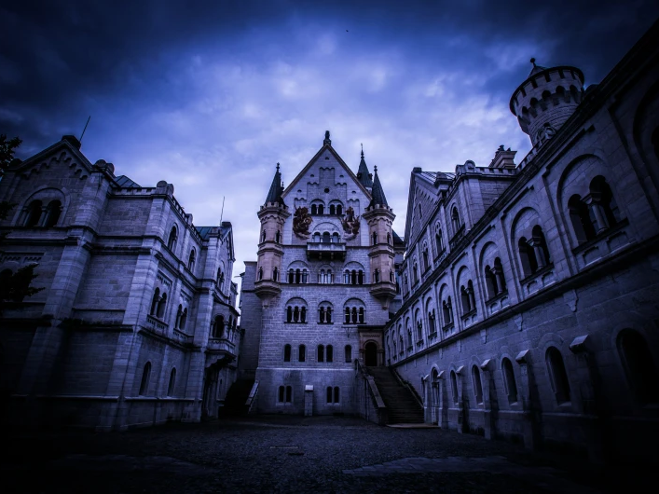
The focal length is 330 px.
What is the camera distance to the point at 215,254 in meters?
31.4

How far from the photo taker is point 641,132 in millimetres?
8048

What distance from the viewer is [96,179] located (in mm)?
23017

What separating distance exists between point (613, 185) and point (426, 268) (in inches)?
702

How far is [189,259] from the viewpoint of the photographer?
95.7 feet

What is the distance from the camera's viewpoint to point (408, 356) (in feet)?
89.7

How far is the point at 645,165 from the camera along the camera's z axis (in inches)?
308

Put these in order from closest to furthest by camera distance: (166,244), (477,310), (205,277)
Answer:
(477,310) → (166,244) → (205,277)

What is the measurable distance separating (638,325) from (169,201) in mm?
26027

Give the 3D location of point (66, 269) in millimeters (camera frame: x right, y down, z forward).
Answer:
(-15715, 1363, 20327)

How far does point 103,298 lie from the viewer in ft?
69.2

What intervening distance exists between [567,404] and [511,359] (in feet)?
10.4

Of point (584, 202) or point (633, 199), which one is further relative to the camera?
point (584, 202)

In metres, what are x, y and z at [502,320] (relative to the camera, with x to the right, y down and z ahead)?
(7.39, 3.11, 13.96)

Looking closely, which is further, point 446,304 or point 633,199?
point 446,304

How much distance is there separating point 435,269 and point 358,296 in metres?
17.1

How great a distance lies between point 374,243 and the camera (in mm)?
40552

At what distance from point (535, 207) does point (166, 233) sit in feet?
76.5

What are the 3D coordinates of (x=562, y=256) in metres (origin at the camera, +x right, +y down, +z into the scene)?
(7.55, 0.31, 10.56)

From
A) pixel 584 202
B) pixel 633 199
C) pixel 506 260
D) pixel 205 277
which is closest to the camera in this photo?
pixel 633 199

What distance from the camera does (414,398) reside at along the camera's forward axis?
2512 centimetres

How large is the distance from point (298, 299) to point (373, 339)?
9.46 meters

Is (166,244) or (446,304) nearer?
(446,304)
